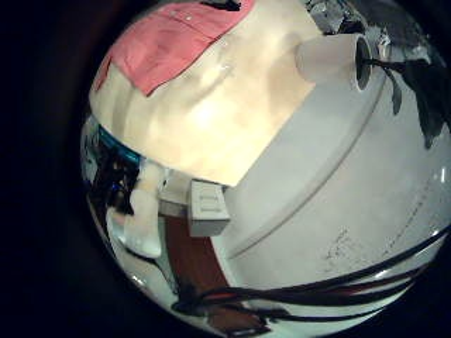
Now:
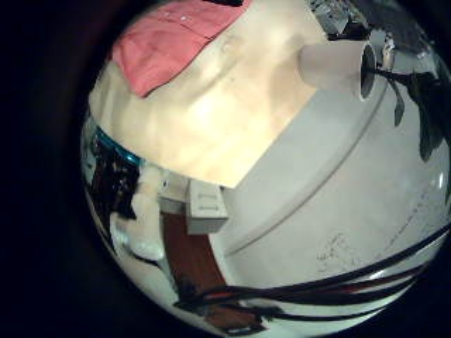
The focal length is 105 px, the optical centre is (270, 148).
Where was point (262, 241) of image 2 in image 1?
[265, 242]
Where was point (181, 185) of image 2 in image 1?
[182, 187]
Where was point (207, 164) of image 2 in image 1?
[208, 161]
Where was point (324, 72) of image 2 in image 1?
[321, 67]
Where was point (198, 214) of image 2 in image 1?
[199, 216]
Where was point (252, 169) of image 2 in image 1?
[254, 170]
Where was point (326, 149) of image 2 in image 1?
[327, 147]
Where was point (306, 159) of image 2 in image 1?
[307, 158]
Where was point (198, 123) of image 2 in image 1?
[198, 119]
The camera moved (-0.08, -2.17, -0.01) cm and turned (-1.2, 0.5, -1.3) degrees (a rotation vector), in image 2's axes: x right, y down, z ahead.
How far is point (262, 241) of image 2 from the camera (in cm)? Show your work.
Same point in image 1: (265, 242)
Lens distortion: too large to triangulate
Estimated depth ~ 71.2 cm
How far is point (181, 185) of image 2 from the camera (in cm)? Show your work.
Same point in image 1: (182, 187)
Lens distortion: too large to triangulate
Estimated depth ~ 115.3 cm
